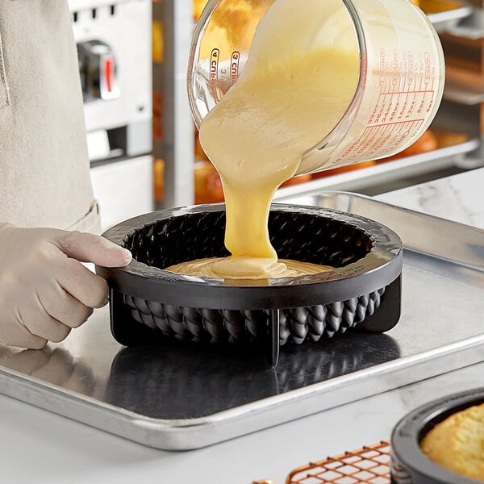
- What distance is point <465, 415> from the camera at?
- 111.9cm
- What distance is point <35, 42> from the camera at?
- 194.1cm
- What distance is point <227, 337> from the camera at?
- 139.7cm
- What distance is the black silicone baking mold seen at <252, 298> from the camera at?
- 135.5cm
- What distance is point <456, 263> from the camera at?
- 165.1cm
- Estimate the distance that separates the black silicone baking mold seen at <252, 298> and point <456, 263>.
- 36.1cm
